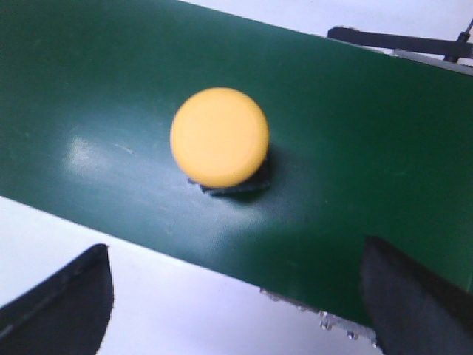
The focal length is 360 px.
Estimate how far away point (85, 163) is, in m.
0.21
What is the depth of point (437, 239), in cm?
19.5
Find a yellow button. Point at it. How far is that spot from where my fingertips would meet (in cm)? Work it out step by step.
Where the fingertips would meet: pixel (243, 268), depth ≈ 11.7 cm
Yellow button: pixel (219, 129), depth ≈ 14.0 cm
Ahead = object depth − fingertip depth = 14.0 − 11.7 = 2.3 cm
Right of the fingertips ≈ -0.9 cm
Down from the fingertips ≈ -4.7 cm
Distance = √(ahead² + right² + down²) = √(2.3² + (-0.9)² + (-4.7)²) = 5.3 cm
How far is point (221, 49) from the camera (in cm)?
22.0
